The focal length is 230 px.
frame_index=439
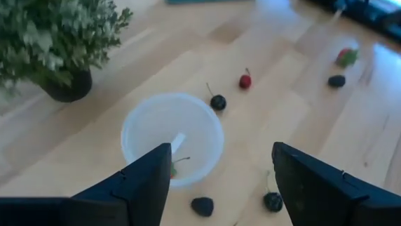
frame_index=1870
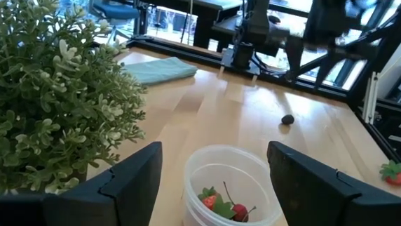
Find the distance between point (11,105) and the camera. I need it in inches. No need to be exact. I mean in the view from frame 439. 12 inches
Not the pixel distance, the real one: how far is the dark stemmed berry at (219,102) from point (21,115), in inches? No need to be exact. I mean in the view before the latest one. 11 inches
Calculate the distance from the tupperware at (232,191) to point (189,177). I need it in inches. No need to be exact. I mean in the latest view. 3 inches
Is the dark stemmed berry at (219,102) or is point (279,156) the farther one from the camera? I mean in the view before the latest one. the dark stemmed berry at (219,102)
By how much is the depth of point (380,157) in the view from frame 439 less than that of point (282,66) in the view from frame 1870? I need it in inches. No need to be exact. 17 inches
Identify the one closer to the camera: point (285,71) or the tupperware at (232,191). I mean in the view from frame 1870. the tupperware at (232,191)
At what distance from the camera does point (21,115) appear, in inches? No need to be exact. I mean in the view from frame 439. 12 inches
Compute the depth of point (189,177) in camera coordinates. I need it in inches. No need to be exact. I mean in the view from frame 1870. 9 inches
